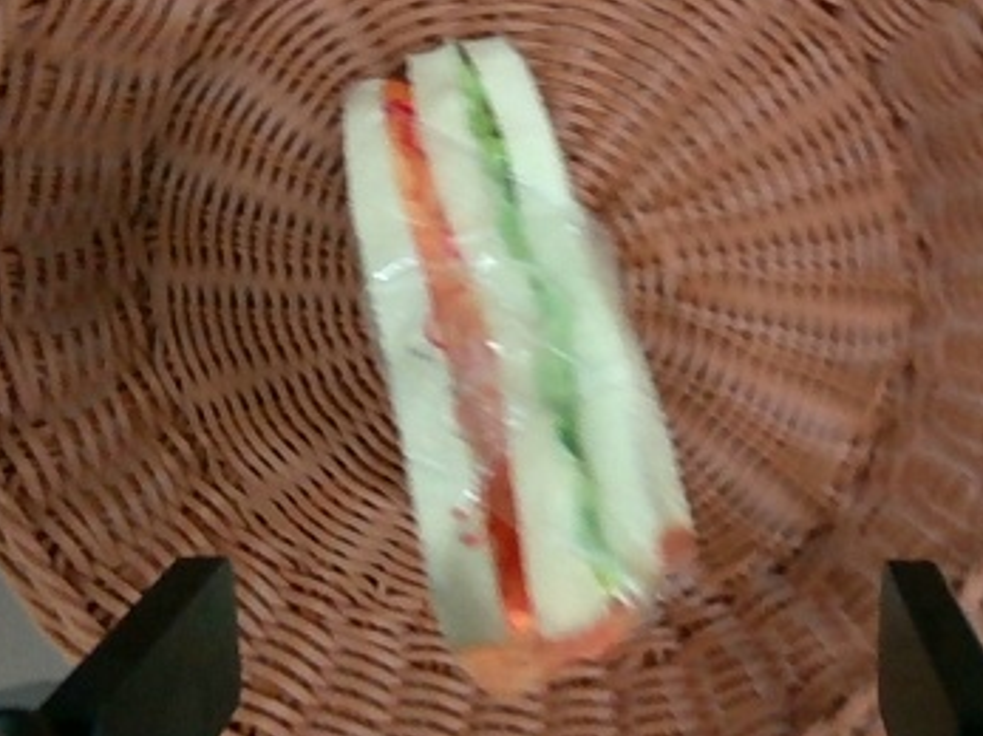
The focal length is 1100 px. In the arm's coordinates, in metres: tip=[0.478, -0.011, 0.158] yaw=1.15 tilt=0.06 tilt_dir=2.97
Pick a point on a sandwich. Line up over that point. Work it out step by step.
Sandwich: pixel (536, 440)
Going straight down, the gripper lands at: (585, 482)
Gap right in the picture ≈ -0.010 m
Gap up in the picture ≈ 0.005 m
Picture right, in the arm's axes = (cos(yaw), sin(yaw)) = (cos(1.15), sin(1.15)) = (0.408, 0.913)
Picture up, in the arm's axes = (-sin(yaw), cos(yaw)) = (-0.913, 0.408)
Move = gap right × picture right + gap up × picture up = -0.010 × (0.408, 0.913) + 0.005 × (-0.913, 0.408) = (-0.009, -0.007) m
Target = tip + move = (0.478, -0.011) + (-0.009, -0.007) = (0.469, -0.018) m
Distance to move = √((-0.009)² + (-0.007)²) = 0.011 m
Lined up before moving (within 0.02 m)? 0.011 < 0.02, so yes
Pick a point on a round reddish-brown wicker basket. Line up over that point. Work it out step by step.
Round reddish-brown wicker basket: pixel (788, 29)
Going straight down, the gripper lands at: (585, 482)
Gap right in the picture ≈ 0.049 m
Gap up in the picture ≈ 0.090 m
Picture right, in the arm's axes = (cos(yaw), sin(yaw)) = (cos(1.15), sin(1.15)) = (0.408, 0.913)
Picture up, in the arm's axes = (-sin(yaw), cos(yaw)) = (-0.913, 0.408)
Move = gap right × picture right + gap up × picture up = 0.049 × (0.408, 0.913) + 0.090 × (-0.913, 0.408) = (-0.062, 0.081) m
Target = tip + move = (0.478, -0.011) + (-0.062, 0.081) = (0.416, 0.070) m
Distance to move = √((-0.062)² + 0.081²) = 0.102 m
Lined up before moving (within 0.02 m)? 0.102 ≥ 0.02, so no
